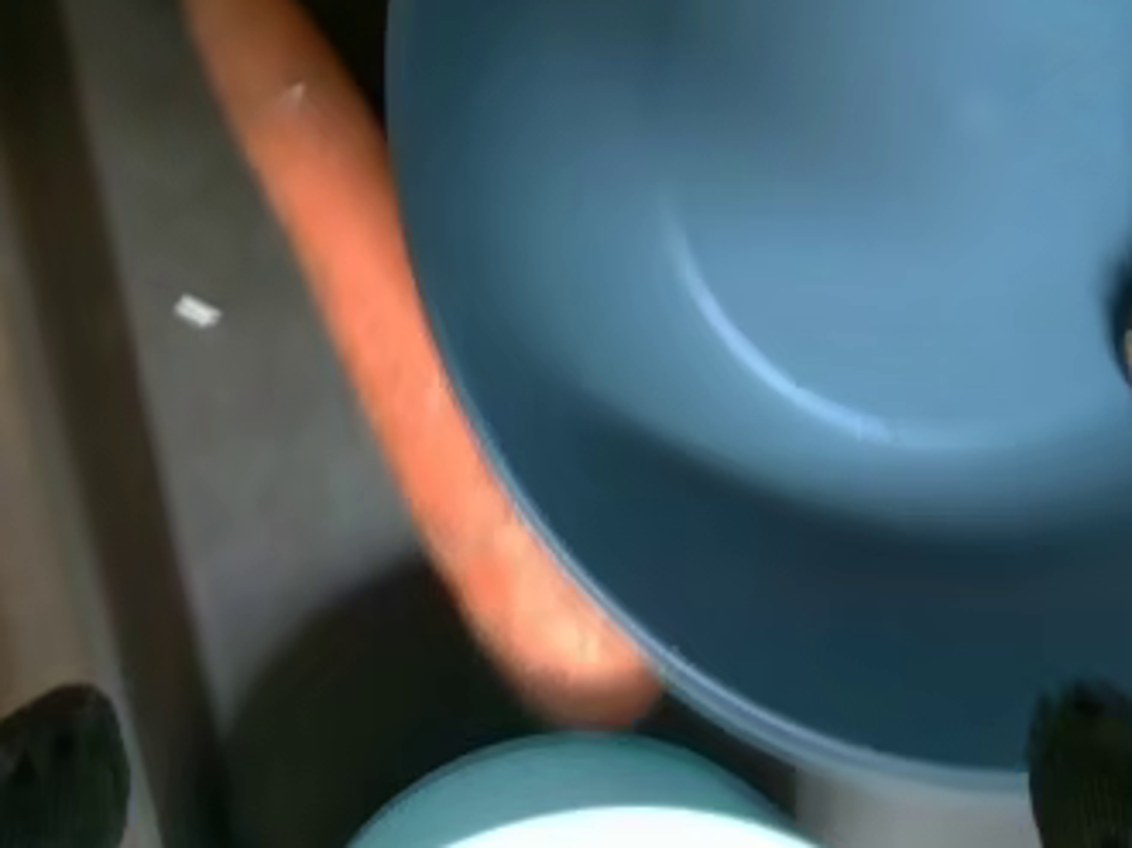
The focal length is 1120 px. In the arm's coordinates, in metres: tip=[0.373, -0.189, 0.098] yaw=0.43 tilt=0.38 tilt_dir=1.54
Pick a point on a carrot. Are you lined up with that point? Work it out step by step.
Carrot: pixel (313, 142)
Spot straight below the gripper: (491, 513)
Error right in the picture ~ -0.026 m
Error up in the picture ~ 0.055 m
Picture right, in the arm's axes = (cos(yaw), sin(yaw)) = (cos(0.43), sin(0.43)) = (0.909, 0.417)
Picture up, in the arm's axes = (-sin(yaw), cos(yaw)) = (-0.417, 0.909)
Move = error right * picture right + error up * picture up = -0.026 * (0.909, 0.417) + 0.055 * (-0.417, 0.909) = (-0.047, 0.039) m
New position = tip + move = (0.373, -0.189) + (-0.047, 0.039) = (0.326, -0.150) m
Length of the move = sqrt((-0.047)**2 + 0.039**2) = 0.061 m
Lined up (within 0.02 m)? 0.061 >= 0.02, so no
